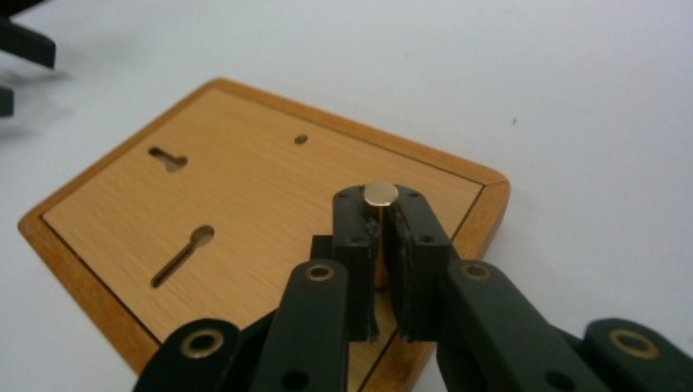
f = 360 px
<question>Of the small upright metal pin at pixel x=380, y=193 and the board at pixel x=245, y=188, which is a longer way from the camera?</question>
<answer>board</answer>
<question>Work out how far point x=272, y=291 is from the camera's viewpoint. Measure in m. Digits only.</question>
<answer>0.115</answer>
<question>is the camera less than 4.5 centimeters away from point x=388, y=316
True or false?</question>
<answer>false</answer>
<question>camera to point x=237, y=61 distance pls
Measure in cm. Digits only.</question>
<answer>25.8</answer>
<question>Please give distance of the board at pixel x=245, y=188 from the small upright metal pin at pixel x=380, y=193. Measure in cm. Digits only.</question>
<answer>7.8</answer>
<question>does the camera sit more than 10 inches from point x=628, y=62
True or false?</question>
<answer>false</answer>
